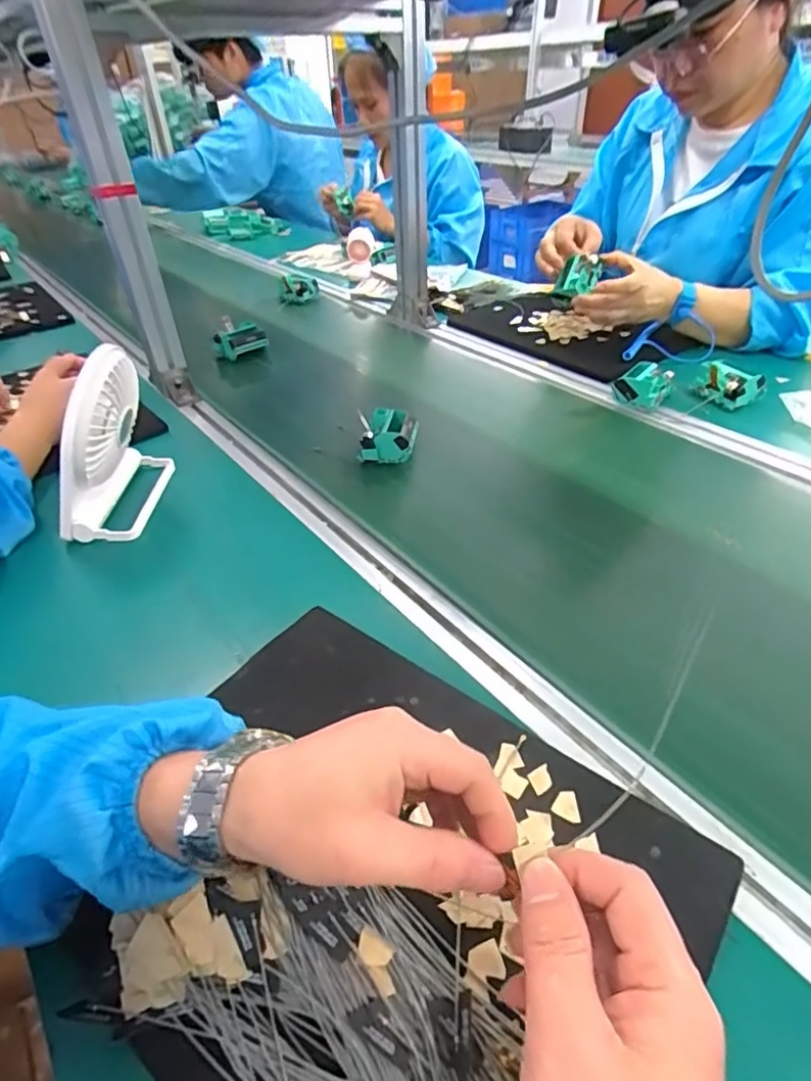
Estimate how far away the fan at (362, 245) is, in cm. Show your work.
Edge pixels: (360, 227), (360, 264)
True size: about 8.3 cm
Size in the image = 264 - 227 = 37 px
Focal length: about 580 px
Depth = focal length * true size / size in the image = 580 * 8.3 / 37 = 130.1 cm
